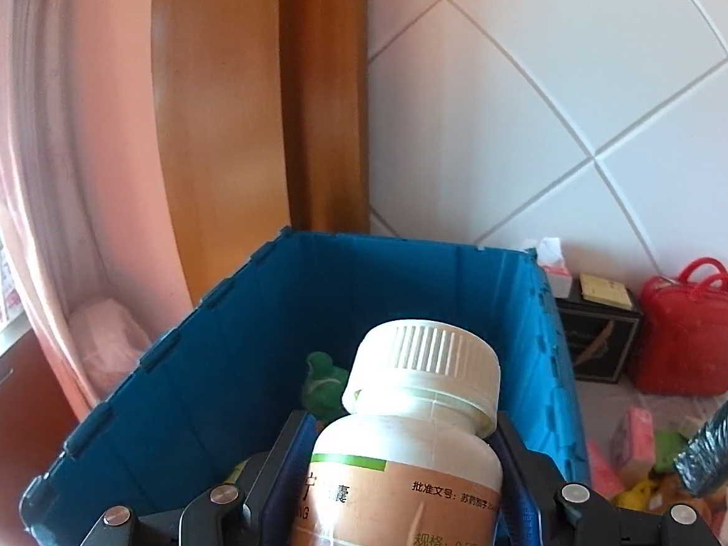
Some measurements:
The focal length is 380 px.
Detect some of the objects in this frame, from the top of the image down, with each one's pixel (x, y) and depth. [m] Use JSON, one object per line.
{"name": "tissue box", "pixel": [548, 251], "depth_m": 0.658}
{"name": "yellow notebook", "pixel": [595, 289], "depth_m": 0.693}
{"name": "black box", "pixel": [600, 338], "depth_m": 0.680}
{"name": "green plush toy", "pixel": [323, 388], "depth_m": 0.499}
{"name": "pink box", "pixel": [633, 451], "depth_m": 0.489}
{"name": "pink box", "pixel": [605, 481], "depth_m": 0.487}

